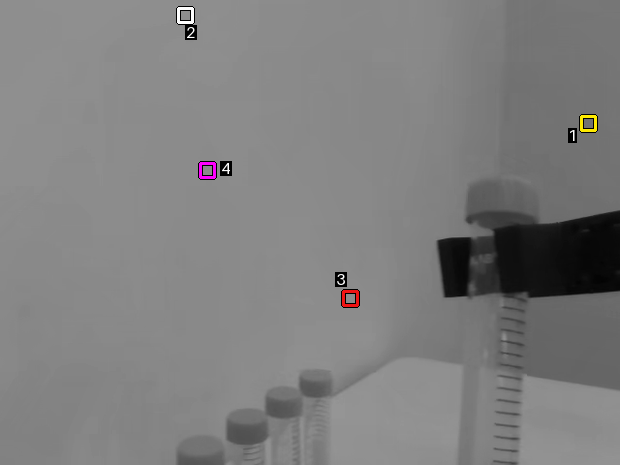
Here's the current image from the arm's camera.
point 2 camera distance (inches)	21.0
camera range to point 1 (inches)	39.3
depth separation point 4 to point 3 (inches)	7.5
